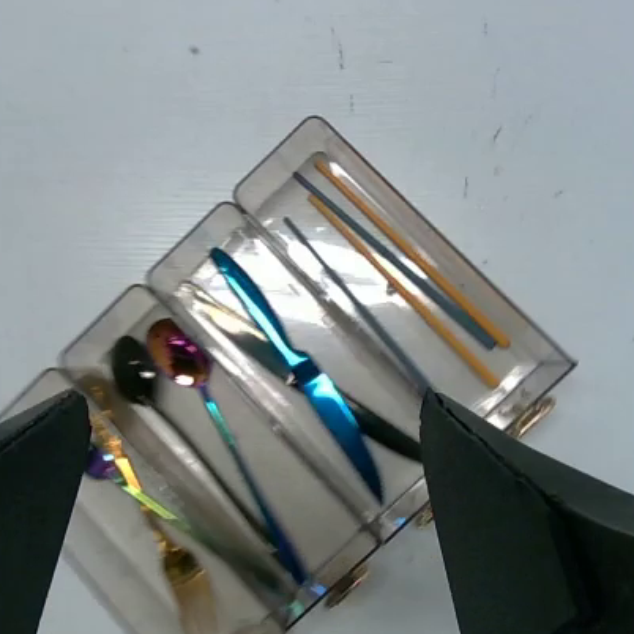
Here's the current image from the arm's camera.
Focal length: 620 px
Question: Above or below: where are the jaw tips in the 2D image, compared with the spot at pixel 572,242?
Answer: Below

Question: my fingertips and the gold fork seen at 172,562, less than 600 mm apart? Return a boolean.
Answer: True

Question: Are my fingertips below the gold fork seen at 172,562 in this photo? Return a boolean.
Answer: False

